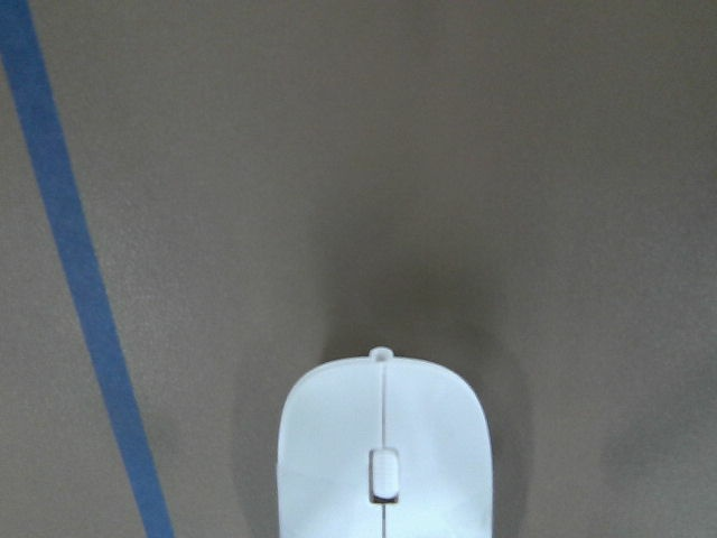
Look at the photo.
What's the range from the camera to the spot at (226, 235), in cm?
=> 14.0 cm.
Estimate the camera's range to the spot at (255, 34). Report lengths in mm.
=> 119 mm.
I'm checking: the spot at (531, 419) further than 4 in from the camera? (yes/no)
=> Yes.
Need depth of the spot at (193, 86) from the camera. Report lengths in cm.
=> 12.5 cm.
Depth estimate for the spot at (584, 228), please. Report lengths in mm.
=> 134 mm.
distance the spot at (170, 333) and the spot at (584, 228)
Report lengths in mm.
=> 119 mm.
